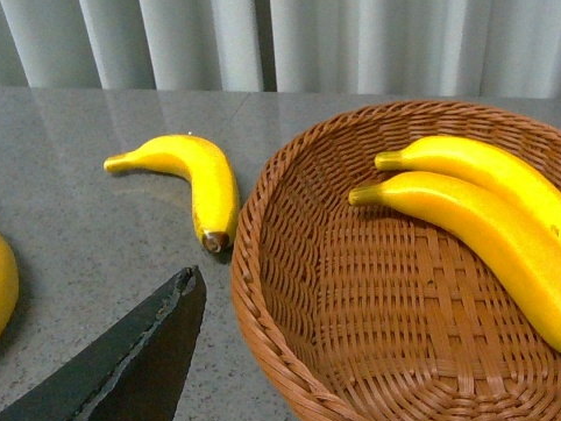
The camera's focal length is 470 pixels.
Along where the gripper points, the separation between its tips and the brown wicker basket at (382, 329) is 11 cm.
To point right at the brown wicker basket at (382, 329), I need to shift 2 cm to the right and 15 cm down.
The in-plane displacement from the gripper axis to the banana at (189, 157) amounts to 14 cm to the left and 12 cm down.
